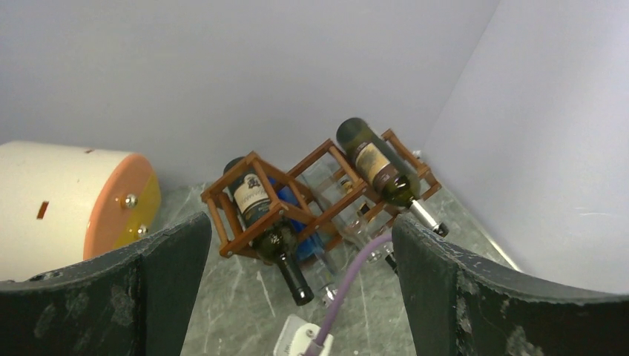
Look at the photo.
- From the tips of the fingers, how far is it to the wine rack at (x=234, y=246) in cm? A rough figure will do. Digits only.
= 37
